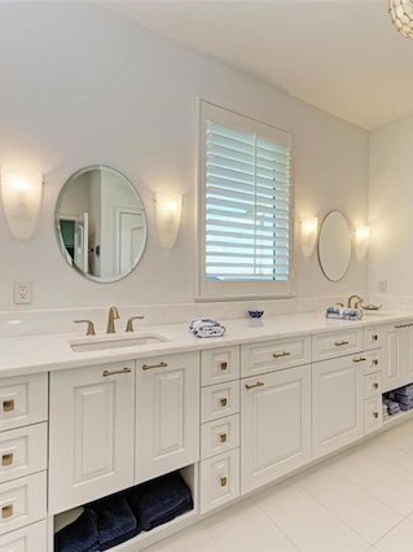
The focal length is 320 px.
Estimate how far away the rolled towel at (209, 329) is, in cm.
175.1
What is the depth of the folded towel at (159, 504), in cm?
156.4
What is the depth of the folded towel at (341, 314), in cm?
248.5
